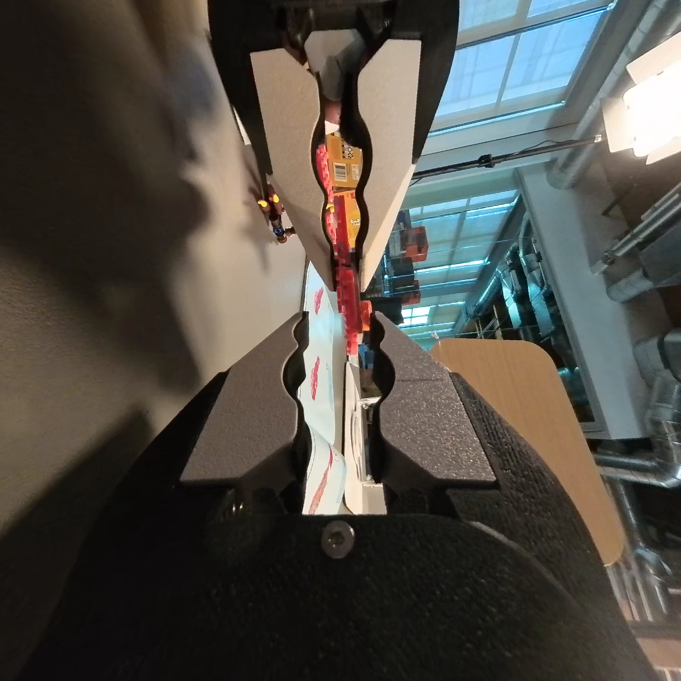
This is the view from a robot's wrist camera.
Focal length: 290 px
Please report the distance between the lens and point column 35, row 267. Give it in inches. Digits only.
2.8
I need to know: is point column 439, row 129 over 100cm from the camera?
Yes
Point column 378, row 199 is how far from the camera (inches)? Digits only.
5.2
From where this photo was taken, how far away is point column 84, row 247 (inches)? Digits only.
3.2
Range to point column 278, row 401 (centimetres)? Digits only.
8.3
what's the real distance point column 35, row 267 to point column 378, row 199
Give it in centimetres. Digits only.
12.1
